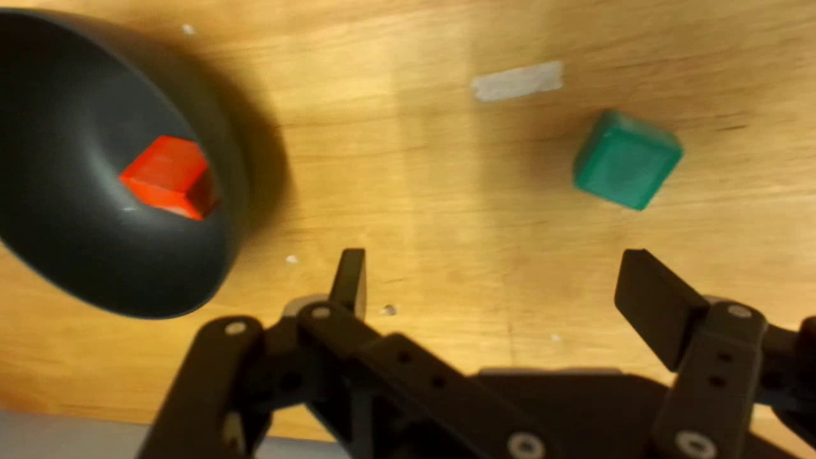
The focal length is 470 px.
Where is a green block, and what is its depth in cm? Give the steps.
Pixel: (627, 160)
Edge pixels: (610, 200), (644, 121)
Span in pixels = √((644 - 610)² + (200 - 121)²) = 86 px
Real span ≈ 3.7 cm
Depth = focal length · real span / span in pixels = 470 · 3.7 / 86 = 20.2 cm
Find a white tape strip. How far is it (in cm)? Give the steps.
Pixel: (511, 83)
Edge pixels: (474, 90), (561, 74)
Span in pixels = √((561 - 474)² + (90 - 74)²) = 88 px
Real span ≈ 4.1 cm
Depth = focal length · real span / span in pixels = 470 · 4.1 / 88 = 21.9 cm
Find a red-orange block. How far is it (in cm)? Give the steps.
Pixel: (168, 177)
Edge pixels: (146, 149), (208, 212)
Span in pixels = √((208 - 146)² + (212 - 149)²) = 88 px
Real span ≈ 5.0 cm
Depth = focal length · real span / span in pixels = 470 · 5.0 / 88 = 26.7 cm
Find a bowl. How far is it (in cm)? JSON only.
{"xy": [103, 93], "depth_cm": 27.8}
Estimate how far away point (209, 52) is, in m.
0.252
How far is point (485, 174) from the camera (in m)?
0.251
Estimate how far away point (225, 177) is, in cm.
21.8
